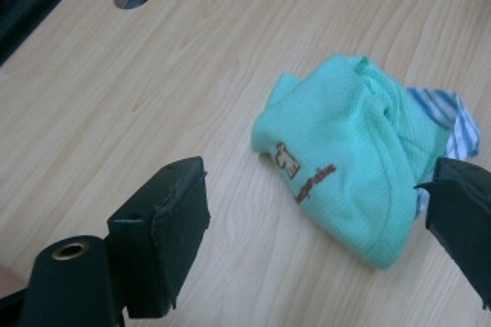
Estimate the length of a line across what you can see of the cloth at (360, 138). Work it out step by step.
True size ≈ 10.3 cm
Edges: (306, 210), (400, 86)
Size in pixels = √((400 − 306)² + (210 − 86)²) = 156 px
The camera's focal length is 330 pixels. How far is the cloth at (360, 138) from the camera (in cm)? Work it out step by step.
Depth = focal length × true size / size in pixels = 330 × 10.3 / 156 = 21.8 cm
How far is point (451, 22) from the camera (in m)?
0.27
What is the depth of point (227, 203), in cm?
24.3
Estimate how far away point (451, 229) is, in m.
0.09
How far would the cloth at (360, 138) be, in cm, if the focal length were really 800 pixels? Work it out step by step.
Depth = focal length × true size / size in pixels = 800 × 10.3 / 156 = 52.8 cm
